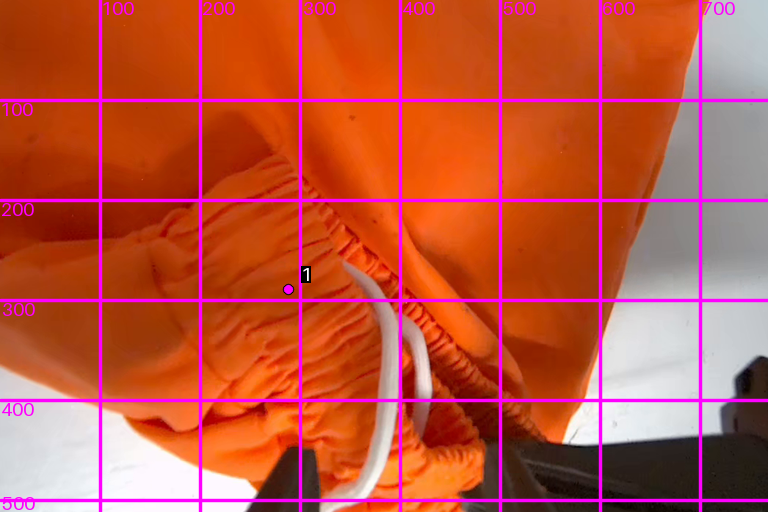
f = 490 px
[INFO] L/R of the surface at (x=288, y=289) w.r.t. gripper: left
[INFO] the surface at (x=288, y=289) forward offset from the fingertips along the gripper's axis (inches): 1.8
